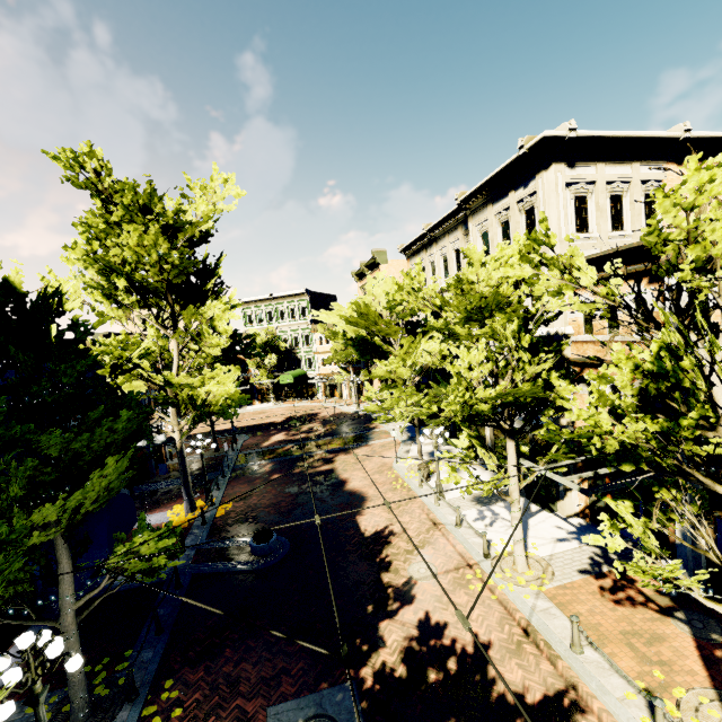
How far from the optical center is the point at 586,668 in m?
8.20

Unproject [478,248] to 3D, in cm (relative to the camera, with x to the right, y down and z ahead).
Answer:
(593, -565, 1816)

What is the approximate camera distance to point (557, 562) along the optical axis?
11.8 m

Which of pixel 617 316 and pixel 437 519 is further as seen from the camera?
pixel 437 519

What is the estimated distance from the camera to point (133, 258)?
1513cm

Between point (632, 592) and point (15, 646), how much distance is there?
59.4 feet

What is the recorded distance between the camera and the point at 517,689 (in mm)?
8047

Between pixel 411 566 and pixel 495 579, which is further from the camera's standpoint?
pixel 411 566

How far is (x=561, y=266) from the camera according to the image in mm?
7711

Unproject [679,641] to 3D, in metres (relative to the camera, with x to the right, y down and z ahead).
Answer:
(7.63, 6.71, 8.64)

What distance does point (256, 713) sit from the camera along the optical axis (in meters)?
8.17

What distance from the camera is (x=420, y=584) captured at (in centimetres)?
1164

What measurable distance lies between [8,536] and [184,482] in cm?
1486

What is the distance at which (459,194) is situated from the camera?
58.7 feet

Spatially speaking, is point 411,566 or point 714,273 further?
point 411,566

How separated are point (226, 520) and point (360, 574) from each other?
8178mm

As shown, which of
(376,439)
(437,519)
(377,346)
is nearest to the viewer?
(437,519)

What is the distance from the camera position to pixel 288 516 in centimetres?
1717

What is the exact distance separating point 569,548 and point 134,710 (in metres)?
13.1

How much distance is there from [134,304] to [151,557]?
11.1m

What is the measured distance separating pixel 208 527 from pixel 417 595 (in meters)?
10.4

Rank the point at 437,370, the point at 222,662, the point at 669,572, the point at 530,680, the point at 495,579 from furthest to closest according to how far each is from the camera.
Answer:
the point at 437,370 → the point at 495,579 → the point at 222,662 → the point at 530,680 → the point at 669,572

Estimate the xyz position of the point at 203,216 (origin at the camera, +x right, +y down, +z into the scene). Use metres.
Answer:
(-7.36, -6.78, 16.89)
